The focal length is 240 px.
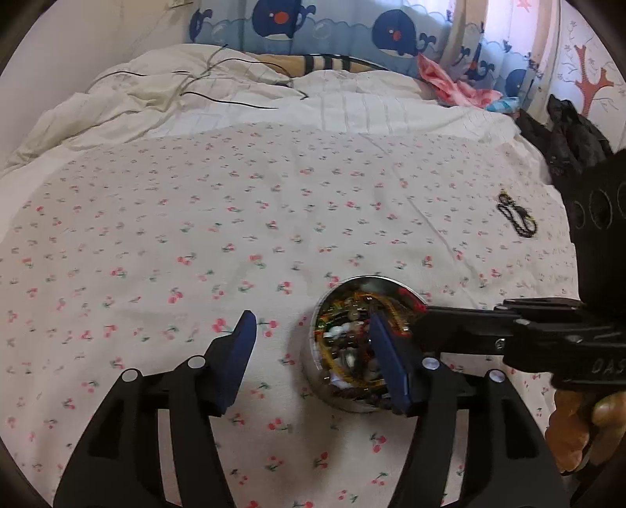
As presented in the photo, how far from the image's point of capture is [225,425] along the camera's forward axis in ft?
0.448

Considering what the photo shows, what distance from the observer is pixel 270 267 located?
22.8 cm

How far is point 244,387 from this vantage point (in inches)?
5.97

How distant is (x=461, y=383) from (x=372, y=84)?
86.1 centimetres

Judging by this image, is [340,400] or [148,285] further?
[148,285]

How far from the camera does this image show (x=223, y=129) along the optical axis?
408 millimetres

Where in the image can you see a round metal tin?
(313, 375)

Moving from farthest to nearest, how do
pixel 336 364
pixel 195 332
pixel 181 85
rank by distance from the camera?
1. pixel 181 85
2. pixel 195 332
3. pixel 336 364

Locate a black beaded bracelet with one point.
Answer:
(517, 215)

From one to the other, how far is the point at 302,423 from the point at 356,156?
37.9cm

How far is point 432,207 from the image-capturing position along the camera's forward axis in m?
0.316

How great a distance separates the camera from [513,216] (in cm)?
32.8

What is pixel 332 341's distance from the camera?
6.44 inches

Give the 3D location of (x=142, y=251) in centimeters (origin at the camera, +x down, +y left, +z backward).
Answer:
(-0.4, 18.0, -21.2)

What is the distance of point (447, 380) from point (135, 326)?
22.6cm

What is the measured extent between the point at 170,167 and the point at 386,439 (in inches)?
17.50

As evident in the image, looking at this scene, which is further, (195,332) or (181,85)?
(181,85)

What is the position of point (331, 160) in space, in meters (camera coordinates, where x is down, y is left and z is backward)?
(-0.153, -0.032, -0.367)

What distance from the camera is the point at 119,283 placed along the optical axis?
183 millimetres
